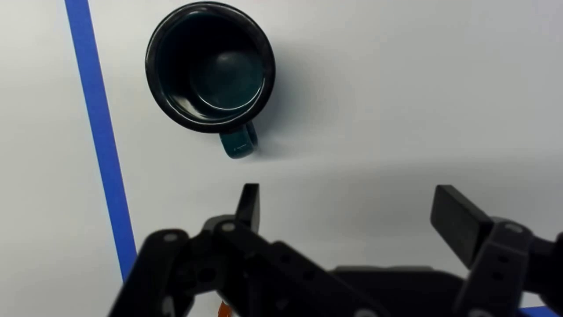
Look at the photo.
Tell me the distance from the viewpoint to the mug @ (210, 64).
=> Depth: 331mm.
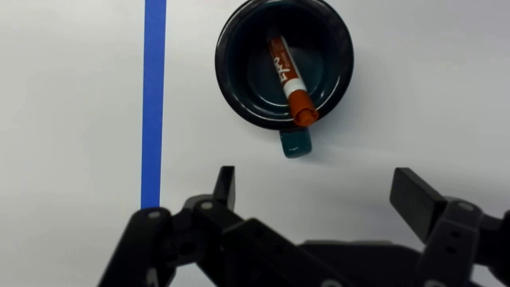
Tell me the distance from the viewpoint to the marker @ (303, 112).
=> Depth: 209mm.
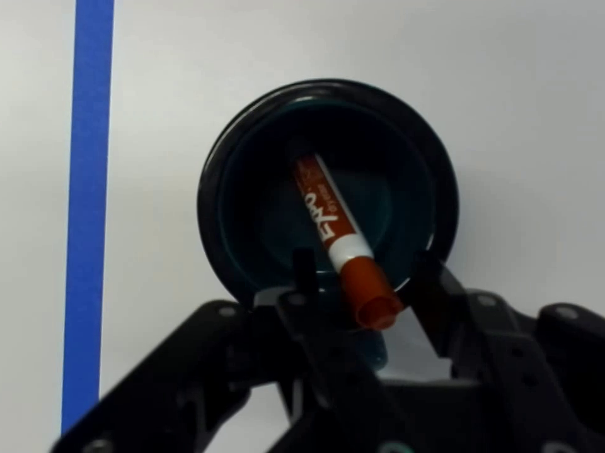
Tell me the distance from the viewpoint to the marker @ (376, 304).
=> Depth: 166mm.
